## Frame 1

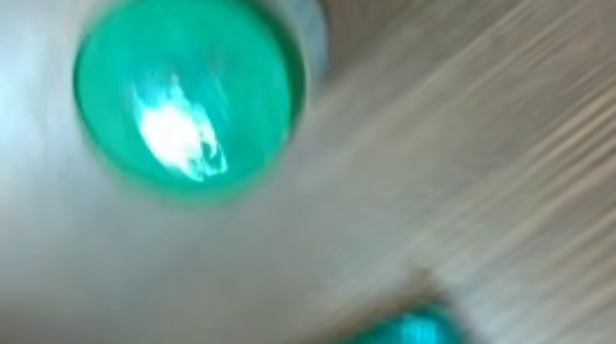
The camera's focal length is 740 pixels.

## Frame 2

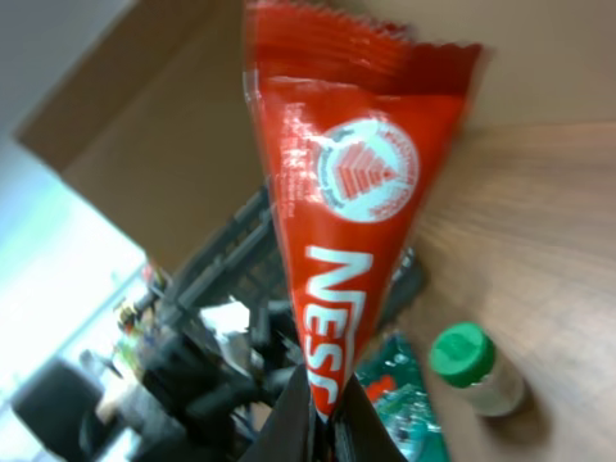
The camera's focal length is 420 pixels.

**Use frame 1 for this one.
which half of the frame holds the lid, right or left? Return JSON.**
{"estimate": "left"}

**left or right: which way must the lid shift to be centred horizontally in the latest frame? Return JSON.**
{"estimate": "left"}

